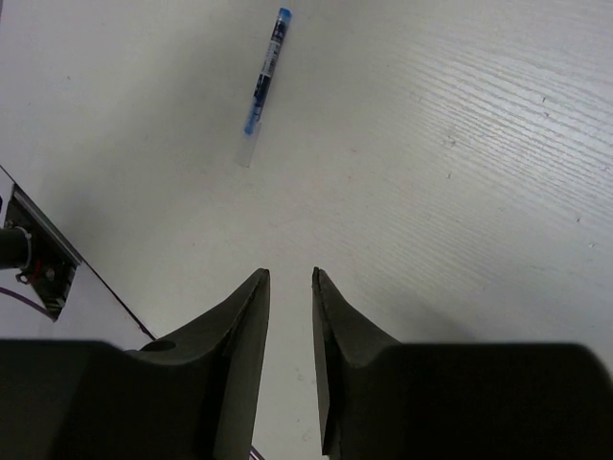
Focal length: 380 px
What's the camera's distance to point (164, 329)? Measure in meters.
0.44 meters
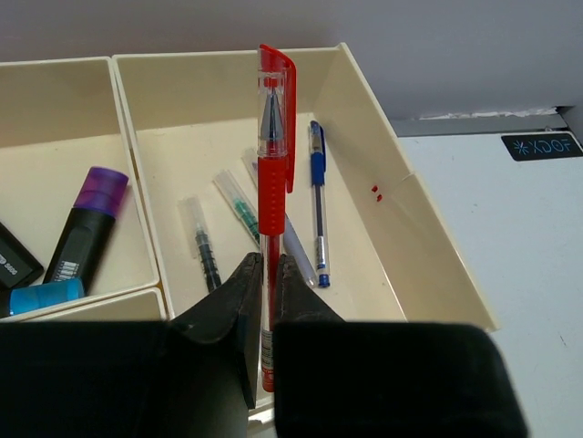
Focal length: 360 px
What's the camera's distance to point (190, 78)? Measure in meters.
0.25 meters
